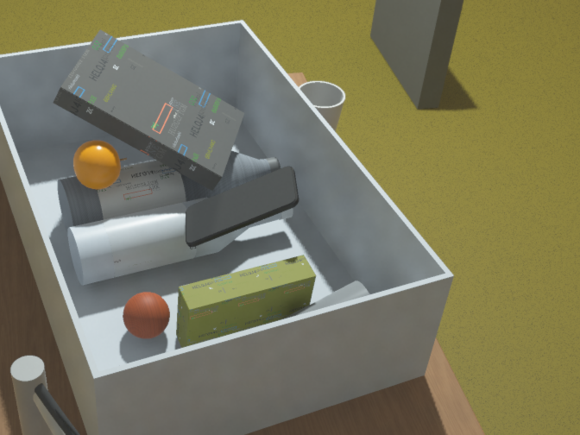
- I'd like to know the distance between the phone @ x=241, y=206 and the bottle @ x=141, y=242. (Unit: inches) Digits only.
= 5.4
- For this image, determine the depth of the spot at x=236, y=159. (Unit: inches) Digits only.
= 48.0
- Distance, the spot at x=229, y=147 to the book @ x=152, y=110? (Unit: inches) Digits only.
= 4.5
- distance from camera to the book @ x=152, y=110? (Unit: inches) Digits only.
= 45.4
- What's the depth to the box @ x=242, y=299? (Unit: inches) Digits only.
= 39.9
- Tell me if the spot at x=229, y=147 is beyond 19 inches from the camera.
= Yes.
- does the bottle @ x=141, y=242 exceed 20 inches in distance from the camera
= Yes.
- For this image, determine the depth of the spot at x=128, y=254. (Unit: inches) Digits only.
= 43.2
